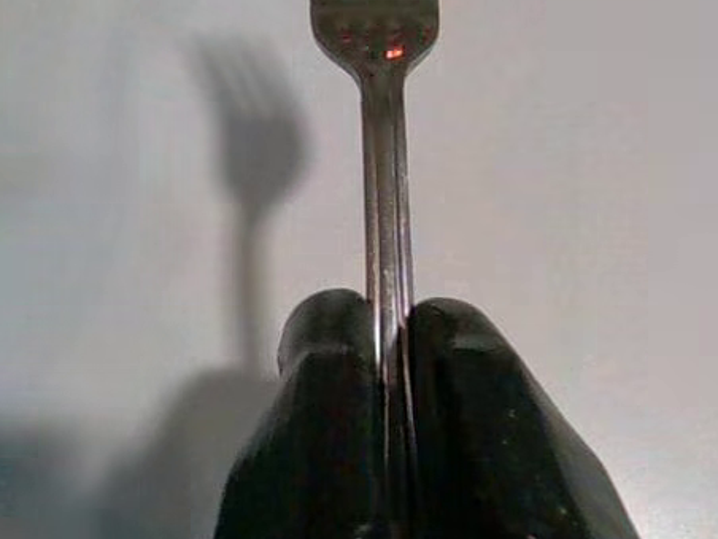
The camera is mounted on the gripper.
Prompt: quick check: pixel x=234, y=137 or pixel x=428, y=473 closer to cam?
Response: Pixel x=428, y=473

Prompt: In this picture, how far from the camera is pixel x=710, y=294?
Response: 15.5 cm

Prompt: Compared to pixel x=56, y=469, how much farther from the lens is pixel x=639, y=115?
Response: 6.2 cm

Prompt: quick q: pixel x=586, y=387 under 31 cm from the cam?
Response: Yes

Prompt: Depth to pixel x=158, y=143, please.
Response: 15.8 cm

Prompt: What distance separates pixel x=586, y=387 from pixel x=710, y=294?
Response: 4.2 cm

